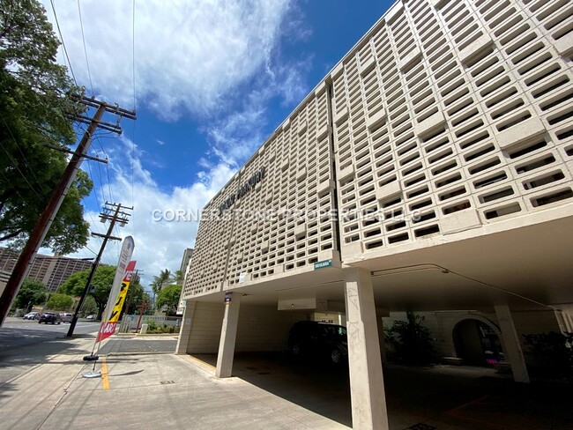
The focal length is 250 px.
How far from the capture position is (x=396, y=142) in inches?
175

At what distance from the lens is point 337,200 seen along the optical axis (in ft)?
17.7

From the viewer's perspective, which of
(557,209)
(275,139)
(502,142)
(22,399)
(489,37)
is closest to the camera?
(557,209)

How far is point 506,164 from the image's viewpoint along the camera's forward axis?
3.05 meters

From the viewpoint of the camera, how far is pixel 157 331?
926 inches

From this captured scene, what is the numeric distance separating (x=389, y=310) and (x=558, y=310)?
20.9 feet

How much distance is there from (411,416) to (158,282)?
49.3 m

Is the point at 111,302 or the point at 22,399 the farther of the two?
the point at 111,302

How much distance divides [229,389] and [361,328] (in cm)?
457

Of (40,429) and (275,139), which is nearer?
(40,429)

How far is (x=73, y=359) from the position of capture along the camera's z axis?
9.06 metres

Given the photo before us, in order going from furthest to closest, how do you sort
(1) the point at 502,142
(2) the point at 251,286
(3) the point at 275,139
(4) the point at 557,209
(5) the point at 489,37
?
(3) the point at 275,139, (2) the point at 251,286, (5) the point at 489,37, (1) the point at 502,142, (4) the point at 557,209

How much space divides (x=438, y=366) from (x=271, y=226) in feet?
36.4

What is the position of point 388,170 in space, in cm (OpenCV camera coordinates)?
(181, -79, 448)

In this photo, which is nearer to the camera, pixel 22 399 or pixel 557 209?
pixel 557 209

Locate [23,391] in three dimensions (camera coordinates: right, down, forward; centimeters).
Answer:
(-545, 366, 520)

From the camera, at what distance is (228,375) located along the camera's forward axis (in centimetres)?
798

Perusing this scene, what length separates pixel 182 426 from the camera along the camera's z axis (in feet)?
13.7

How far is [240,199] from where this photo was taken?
1044 cm

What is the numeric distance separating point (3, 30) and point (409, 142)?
11640 millimetres

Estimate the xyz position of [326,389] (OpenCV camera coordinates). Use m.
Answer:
(1.11, 4.86, 6.98)

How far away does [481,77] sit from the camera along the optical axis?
11.9 ft

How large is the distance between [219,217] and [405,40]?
9.83 m
